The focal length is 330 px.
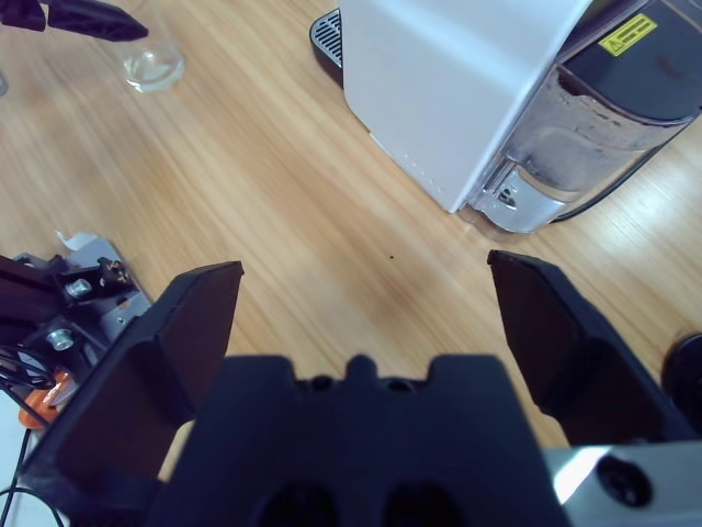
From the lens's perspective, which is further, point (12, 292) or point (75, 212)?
point (75, 212)

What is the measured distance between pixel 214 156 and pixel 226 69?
0.12 metres

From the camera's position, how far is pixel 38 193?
321 mm

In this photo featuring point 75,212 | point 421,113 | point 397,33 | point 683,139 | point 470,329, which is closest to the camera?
point 397,33

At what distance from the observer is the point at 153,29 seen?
390 millimetres

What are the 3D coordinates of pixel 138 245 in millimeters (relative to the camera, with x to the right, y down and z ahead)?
(-210, -32, 308)

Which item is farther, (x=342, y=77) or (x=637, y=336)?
(x=342, y=77)

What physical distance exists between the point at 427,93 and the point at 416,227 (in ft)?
0.38

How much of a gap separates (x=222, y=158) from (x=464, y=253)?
0.868 feet

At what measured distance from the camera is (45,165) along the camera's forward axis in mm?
331

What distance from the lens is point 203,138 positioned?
344 millimetres

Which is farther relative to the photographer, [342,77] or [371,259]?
[342,77]

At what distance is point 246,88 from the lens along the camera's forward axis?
36.5 cm

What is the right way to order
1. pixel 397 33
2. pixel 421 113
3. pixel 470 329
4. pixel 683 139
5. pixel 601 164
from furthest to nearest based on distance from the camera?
pixel 683 139
pixel 470 329
pixel 421 113
pixel 397 33
pixel 601 164

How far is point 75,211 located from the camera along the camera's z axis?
0.32 metres

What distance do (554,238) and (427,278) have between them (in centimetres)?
13.5

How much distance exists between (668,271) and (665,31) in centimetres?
23.2

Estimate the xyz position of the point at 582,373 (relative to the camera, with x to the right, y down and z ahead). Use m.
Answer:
(0.053, 0.022, 0.077)

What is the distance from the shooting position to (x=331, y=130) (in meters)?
0.35

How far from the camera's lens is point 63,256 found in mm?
302

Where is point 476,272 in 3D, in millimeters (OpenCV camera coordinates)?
(110, -6, 309)

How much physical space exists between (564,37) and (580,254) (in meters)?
0.22

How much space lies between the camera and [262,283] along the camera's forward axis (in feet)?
0.98
